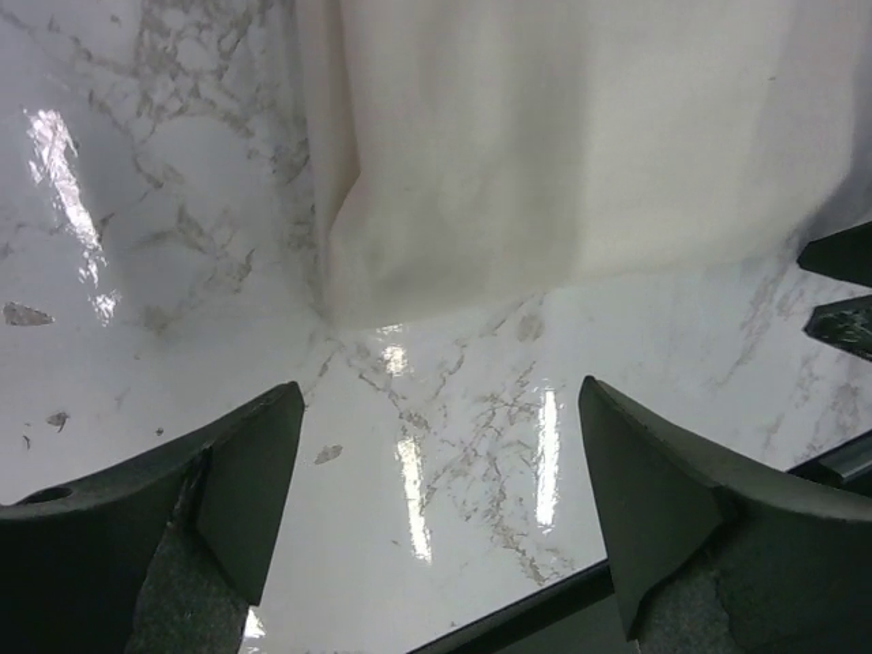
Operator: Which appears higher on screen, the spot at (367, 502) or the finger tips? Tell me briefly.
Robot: In the picture, the finger tips appear higher than the spot at (367, 502).
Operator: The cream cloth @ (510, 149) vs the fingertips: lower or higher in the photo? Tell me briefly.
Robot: In the photo, the cream cloth @ (510, 149) appears higher than the fingertips.
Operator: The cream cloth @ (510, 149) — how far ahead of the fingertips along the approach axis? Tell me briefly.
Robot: 7.3 centimetres or so.
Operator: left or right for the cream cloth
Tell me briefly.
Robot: Going by the photo, right.
